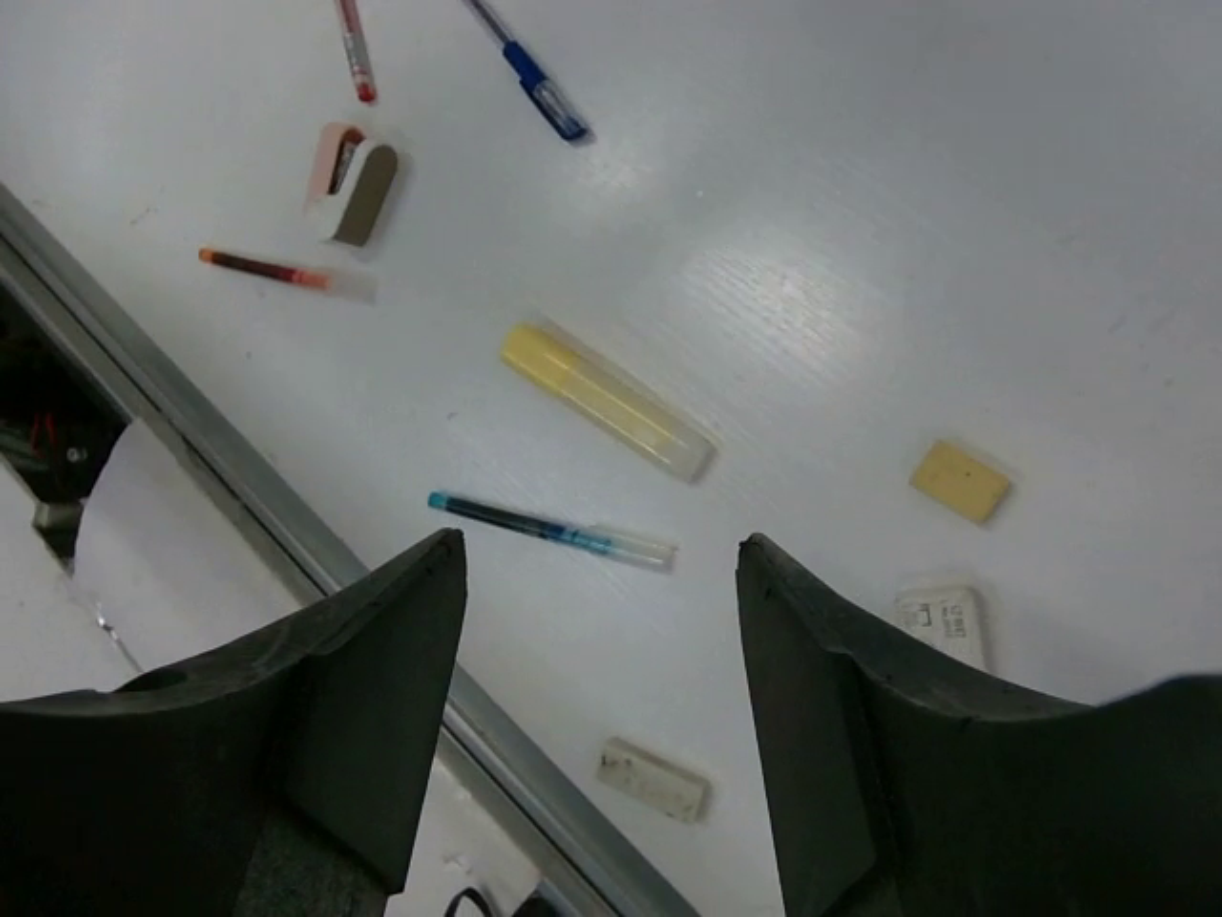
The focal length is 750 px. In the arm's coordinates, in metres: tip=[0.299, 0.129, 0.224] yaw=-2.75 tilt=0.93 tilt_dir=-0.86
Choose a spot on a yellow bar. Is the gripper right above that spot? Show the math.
Yellow bar: at (604, 398)
Going straight down, the gripper lands at: (794, 493)
Offset right in the picture ≈ -0.088 m
Offset up in the picture ≈ 0.044 m
Picture right, in the arm's axes = (cos(yaw), sin(yaw)) = (cos(-2.75), sin(-2.75)) = (-0.924, -0.382)
Picture up, in the arm's axes = (-sin(yaw), cos(yaw)) = (0.382, -0.924)
Move = offset right × picture right + offset up × picture up = -0.088 × (-0.924, -0.382) + 0.044 × (0.382, -0.924) = (0.098, -0.007) m
New position = tip + move = (0.299, 0.129) + (0.098, -0.007) = (0.397, 0.122) m
Distance to move = √(0.098² + (-0.007)²) = 0.098 m
Lined up (within 0.02 m)? 0.098 ≥ 0.02, so no
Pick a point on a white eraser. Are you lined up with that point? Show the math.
White eraser: at (946, 616)
Going straight down, the gripper lands at: (794, 493)
Offset right in the picture ≈ 0.064 m
Offset up in the picture ≈ -0.048 m
Picture right, in the arm's axes = (cos(yaw), sin(yaw)) = (cos(-2.75), sin(-2.75)) = (-0.924, -0.382)
Picture up, in the arm's axes = (-sin(yaw), cos(yaw)) = (0.382, -0.924)
Move = offset right × picture right + offset up × picture up = 0.064 × (-0.924, -0.382) + (-0.048) × (0.382, -0.924) = (-0.077, 0.020) m
New position = tip + move = (0.299, 0.129) + (-0.077, 0.020) = (0.222, 0.149) m
Distance to move = √((-0.077)² + 0.020²) = 0.080 m
Lined up (within 0.02 m)? 0.080 ≥ 0.02, so no
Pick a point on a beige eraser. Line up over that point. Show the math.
Beige eraser: at (959, 480)
Going straight down, the gripper lands at: (794, 493)
Offset right in the picture ≈ 0.069 m
Offset up in the picture ≈ 0.007 m
Picture right, in the arm's axes = (cos(yaw), sin(yaw)) = (cos(-2.75), sin(-2.75)) = (-0.924, -0.382)
Picture up, in the arm's axes = (-sin(yaw), cos(yaw)) = (0.382, -0.924)
Move = offset right × picture right + offset up × picture up = 0.069 × (-0.924, -0.382) + 0.007 × (0.382, -0.924) = (-0.061, -0.033) m
New position = tip + move = (0.299, 0.129) + (-0.061, -0.033) = (0.238, 0.096) m
Distance to move = √((-0.061)² + (-0.033)²) = 0.069 m
Lined up already (within 0.02 m)? 0.069 ≥ 0.02, so no
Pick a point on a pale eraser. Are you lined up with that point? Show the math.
Pale eraser: at (652, 778)
Going straight down, the gripper lands at: (794, 493)
Offset right in the picture ≈ -0.066 m
Offset up in the picture ≈ -0.139 m
Picture right, in the arm's axes = (cos(yaw), sin(yaw)) = (cos(-2.75), sin(-2.75)) = (-0.924, -0.382)
Picture up, in the arm's axes = (-sin(yaw), cos(yaw)) = (0.382, -0.924)
Move = offset right × picture right + offset up × picture up = -0.066 × (-0.924, -0.382) + (-0.139) × (0.382, -0.924) = (0.008, 0.154) m
New position = tip + move = (0.299, 0.129) + (0.008, 0.154) = (0.307, 0.283) m
Distance to move = √(0.008² + 0.154²) = 0.154 m
Lined up (within 0.02 m)? 0.154 ≥ 0.02, so no
